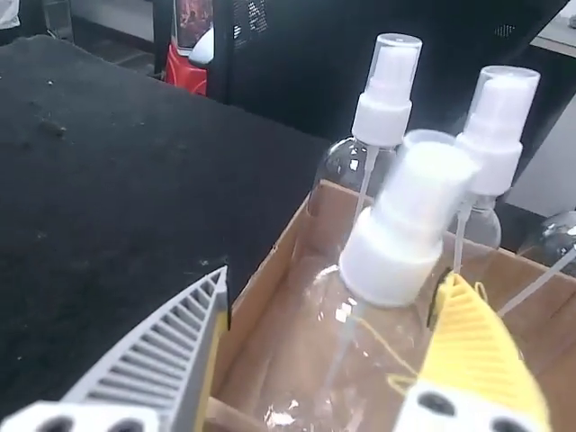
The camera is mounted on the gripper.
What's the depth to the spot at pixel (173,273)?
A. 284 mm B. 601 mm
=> A.
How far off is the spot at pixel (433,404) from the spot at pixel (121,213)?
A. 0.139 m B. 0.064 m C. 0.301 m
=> C.
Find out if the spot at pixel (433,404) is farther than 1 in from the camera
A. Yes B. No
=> A.
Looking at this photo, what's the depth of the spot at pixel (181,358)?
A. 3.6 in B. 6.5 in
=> A.
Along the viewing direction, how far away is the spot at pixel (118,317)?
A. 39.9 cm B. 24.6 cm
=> B.
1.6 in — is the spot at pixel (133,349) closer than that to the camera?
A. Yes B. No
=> B.
